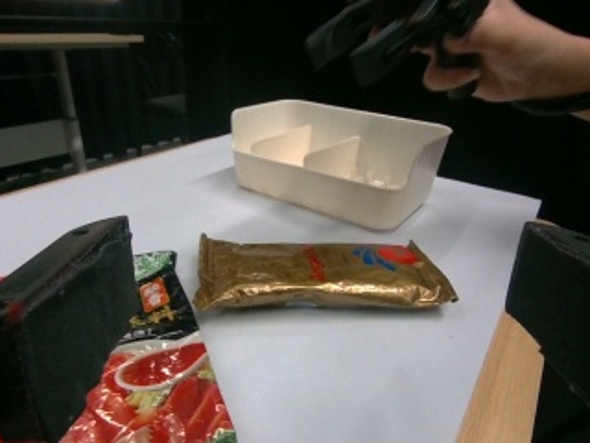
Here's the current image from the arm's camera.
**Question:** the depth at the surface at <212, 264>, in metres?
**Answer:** 0.310

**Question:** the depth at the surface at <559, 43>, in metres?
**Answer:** 0.309

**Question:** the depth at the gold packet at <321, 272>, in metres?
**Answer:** 0.303

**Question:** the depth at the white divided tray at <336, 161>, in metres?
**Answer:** 0.492

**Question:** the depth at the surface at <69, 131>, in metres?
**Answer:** 1.688

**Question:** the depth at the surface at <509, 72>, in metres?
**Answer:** 0.322

